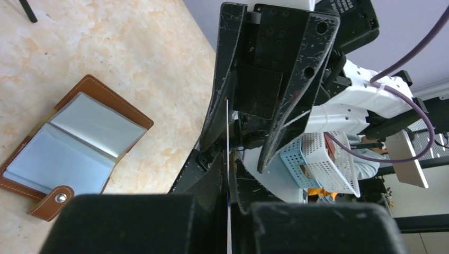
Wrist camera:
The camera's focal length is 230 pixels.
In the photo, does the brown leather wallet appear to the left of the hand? yes
